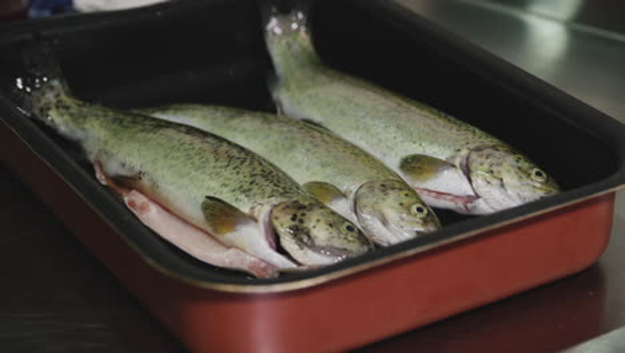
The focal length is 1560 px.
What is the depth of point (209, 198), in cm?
90.5
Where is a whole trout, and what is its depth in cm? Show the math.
Position in the image: (319, 169)
Edge pixels: (140, 110), (437, 227)
Apparent size = sqrt((437 - 140)**2 + (227 - 110)**2) = 319 px
Real size ~ 20.0 cm
Distance = focal length * real size / apparent size = 1560 * 20.0 / 319 = 97.8 cm
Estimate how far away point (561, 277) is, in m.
0.899
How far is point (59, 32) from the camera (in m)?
1.104
